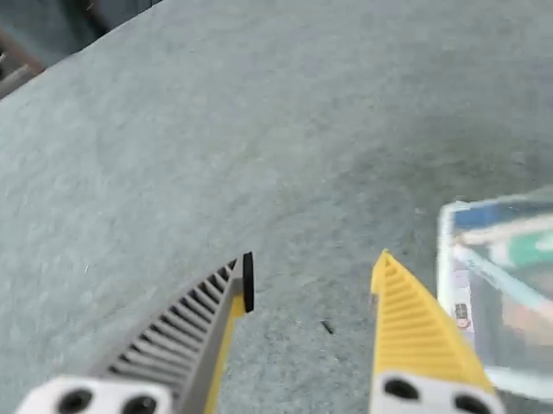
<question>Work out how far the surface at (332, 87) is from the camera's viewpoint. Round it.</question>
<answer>About 36 cm.</answer>
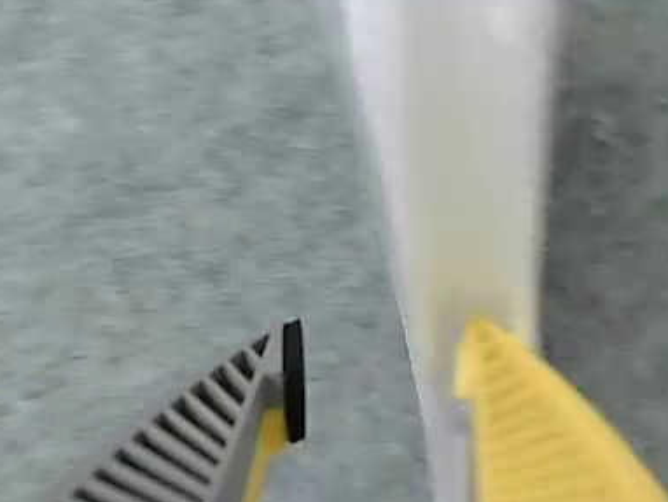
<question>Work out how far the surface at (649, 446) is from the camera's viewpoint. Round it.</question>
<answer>About 29 cm.</answer>
